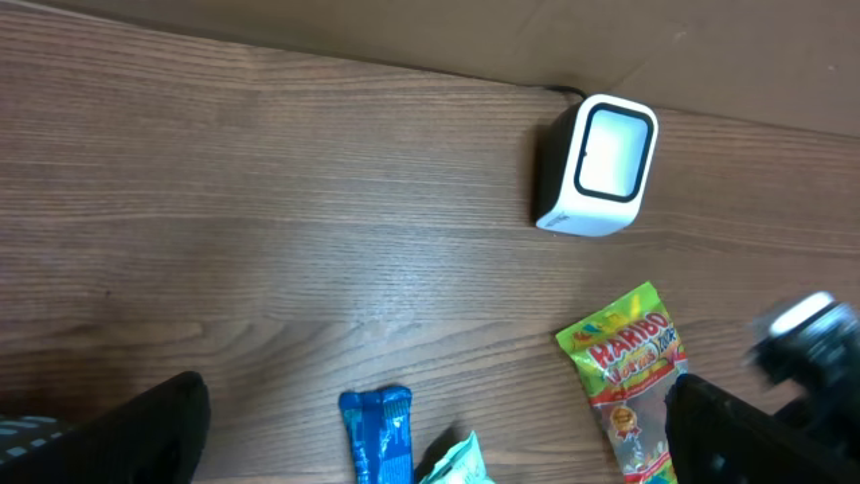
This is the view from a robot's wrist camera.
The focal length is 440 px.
the green packet @ (622, 344) sideways correction: 20.2 cm to the right
fingertip-to-blue packet @ (374, 410) distance: 29.6 cm
the green packet @ (622, 344) z-depth: 46.3 cm
